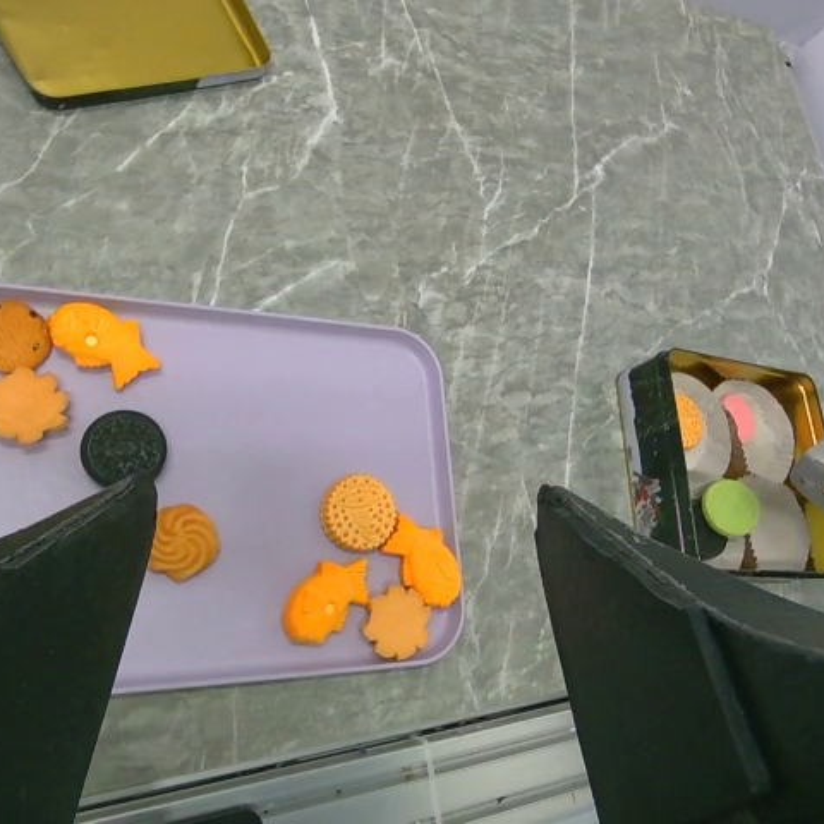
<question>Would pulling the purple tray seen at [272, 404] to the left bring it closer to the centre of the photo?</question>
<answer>no</answer>
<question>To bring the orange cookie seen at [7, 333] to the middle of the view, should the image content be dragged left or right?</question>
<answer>right</answer>
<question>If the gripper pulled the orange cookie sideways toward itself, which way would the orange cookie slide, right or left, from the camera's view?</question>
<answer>right</answer>
